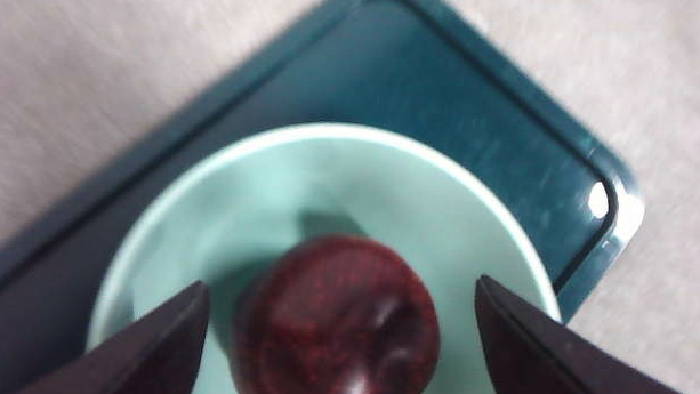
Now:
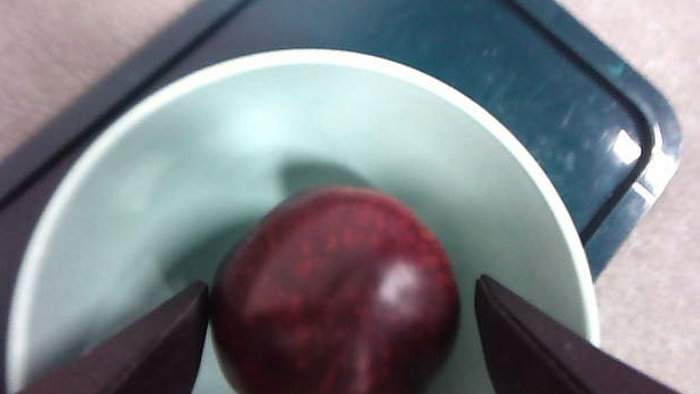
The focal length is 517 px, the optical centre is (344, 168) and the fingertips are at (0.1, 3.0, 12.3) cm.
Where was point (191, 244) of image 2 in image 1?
[217, 276]
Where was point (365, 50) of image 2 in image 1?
[372, 122]
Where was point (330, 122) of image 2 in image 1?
[342, 183]
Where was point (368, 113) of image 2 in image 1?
[375, 177]
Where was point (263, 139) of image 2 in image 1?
[286, 195]
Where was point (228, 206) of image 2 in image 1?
[251, 245]
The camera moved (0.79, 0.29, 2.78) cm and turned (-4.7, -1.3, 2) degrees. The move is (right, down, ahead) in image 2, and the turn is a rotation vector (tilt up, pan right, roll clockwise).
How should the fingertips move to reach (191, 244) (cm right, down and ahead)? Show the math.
Same point in image 1: (217, 276)
Lens distortion: small
With the camera's turn undone = (217, 276) rotated by (4.7, 1.3, -2) degrees = (234, 236)
Disparity in x = 234 - 191 = 43 px
Pixels from centre = 234 - 344 = -110 px
Depth = (focal length · move right - pixels from centre · move ahead) / disparity = (517 · 0.79 - (-110) · 2.78) / 43 = (408.43 - (-305.8)) / 43 = 714.23 / 43 = 16.6 cm
Right of the camera = (x - centre x) · depth / focal length = (191 - 344) · 16.6 / 517 = -4.9 cm
Down from the camera = (y - centre y) · depth / focal length = (244 - 168) · 16.6 / 517 = 2.4 cm
Offset = (right, down, depth) - fingertips = (-4.9, 2.4, 16.6) - (0.1, 3.0, 12.3) = (-5.0, -0.6, 4.3) cm
Between the fingers? no
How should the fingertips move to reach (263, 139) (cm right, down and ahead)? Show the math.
Same point in image 1: (286, 195)
Lens distortion: small
With the camera's turn undone = (286, 195) rotated by (4.7, 1.3, -2) degrees = (298, 154)
Disparity in x = 298 - 263 = 35 px
Pixels from centre = 298 - 344 = -46 px
Depth = (focal length · move right - pixels from centre · move ahead) / disparity = (517 · 0.79 - (-46) · 2.78) / 35 = (408.43 - (-127.88)) / 35 = 536.31 / 35 = 15.3 cm
Right of the camera = (x - centre x) · depth / focal length = (263 - 344) · 15.3 / 517 = -2.4 cm
Down from the camera = (y - centre y) · depth / focal length = (139 - 168) · 15.3 / 517 = -0.9 cm
Offset = (right, down, depth) - fingertips = (-2.4, -0.9, 15.3) - (0.1, 3.0, 12.3) = (-2.5, -3.9, 3.0) cm
Between the fingers? no
